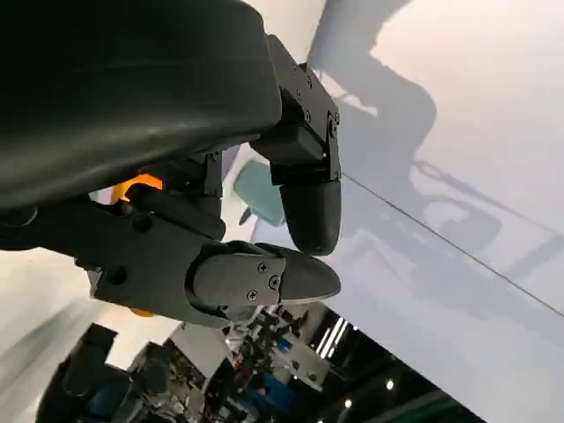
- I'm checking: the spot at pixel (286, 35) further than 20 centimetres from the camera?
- yep
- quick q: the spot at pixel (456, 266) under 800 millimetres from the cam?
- yep
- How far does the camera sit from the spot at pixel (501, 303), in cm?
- about 62.7 centimetres
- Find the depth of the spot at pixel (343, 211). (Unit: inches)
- about 28.7 inches
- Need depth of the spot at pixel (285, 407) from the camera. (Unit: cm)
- about 372.4 centimetres
